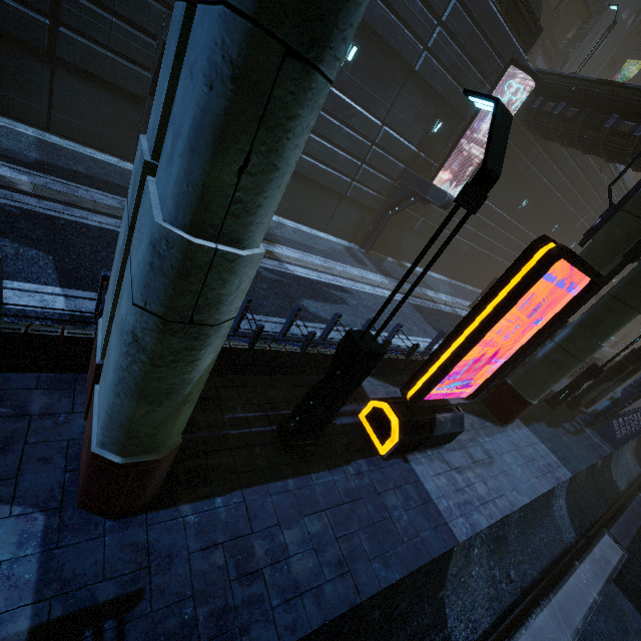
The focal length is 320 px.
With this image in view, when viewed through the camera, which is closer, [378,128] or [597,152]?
[378,128]

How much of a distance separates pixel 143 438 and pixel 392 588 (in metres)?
4.38

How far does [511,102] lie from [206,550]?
23137mm

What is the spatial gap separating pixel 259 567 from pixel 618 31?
52.5m

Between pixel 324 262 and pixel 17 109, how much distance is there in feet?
37.4

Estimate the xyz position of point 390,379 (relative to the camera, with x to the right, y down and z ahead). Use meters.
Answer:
(1.99, 1.68, 9.17)

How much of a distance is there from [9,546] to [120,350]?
2605 mm

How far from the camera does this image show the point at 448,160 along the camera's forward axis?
18500mm

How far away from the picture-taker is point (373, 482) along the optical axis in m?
5.97

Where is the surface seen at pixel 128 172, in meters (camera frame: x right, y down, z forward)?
(-6.88, -5.30, 11.49)

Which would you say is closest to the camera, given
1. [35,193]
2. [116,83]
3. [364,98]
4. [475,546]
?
[475,546]

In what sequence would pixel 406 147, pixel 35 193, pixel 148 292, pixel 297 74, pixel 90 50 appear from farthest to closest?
pixel 406 147, pixel 90 50, pixel 35 193, pixel 148 292, pixel 297 74

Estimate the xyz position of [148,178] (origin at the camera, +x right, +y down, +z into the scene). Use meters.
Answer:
(-1.28, -1.06, 2.39)

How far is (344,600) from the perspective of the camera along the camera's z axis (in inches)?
166

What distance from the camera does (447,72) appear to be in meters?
15.1

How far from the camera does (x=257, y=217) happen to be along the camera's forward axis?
211 cm

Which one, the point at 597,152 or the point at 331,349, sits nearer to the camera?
the point at 331,349

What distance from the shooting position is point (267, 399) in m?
6.30

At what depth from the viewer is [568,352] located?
902 cm

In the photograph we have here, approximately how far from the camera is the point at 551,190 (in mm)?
23938

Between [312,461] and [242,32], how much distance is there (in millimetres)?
5681

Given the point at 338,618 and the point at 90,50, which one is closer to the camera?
the point at 338,618

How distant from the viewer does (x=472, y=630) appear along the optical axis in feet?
18.9
